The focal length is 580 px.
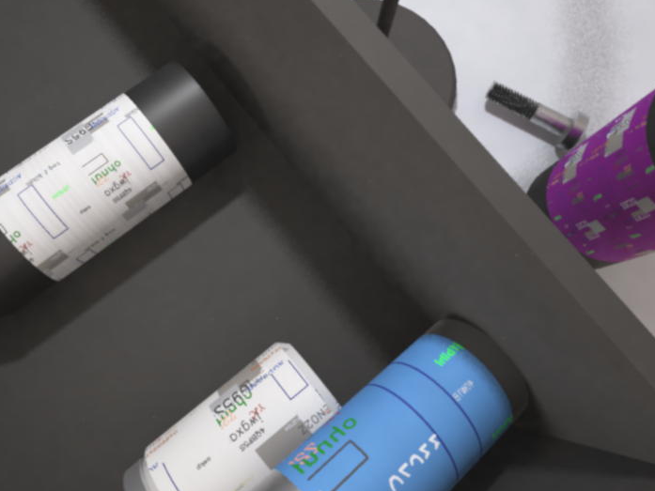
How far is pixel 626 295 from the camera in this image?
45.0 centimetres

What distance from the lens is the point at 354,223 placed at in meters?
0.41

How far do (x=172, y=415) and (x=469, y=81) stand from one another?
34.5 centimetres

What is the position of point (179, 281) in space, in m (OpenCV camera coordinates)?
(-0.108, 0.026, 0.422)

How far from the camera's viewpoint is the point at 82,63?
0.45m

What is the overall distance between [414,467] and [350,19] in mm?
209

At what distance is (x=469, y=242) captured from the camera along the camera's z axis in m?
0.26

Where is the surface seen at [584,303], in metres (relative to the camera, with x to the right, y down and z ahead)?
(0.095, 0.021, 0.218)

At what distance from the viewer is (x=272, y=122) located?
0.41m

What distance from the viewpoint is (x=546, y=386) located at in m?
0.30

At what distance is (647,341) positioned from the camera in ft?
0.71

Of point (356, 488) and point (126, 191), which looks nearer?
point (356, 488)

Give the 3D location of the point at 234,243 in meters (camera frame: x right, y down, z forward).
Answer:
(-0.069, -0.001, 0.431)

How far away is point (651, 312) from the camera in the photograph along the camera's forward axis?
17.68 inches

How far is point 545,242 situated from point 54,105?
38.1 cm

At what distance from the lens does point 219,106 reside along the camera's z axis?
0.45 metres

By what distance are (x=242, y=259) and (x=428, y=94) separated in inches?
9.26

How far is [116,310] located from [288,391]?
0.505ft

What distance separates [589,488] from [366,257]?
0.702ft
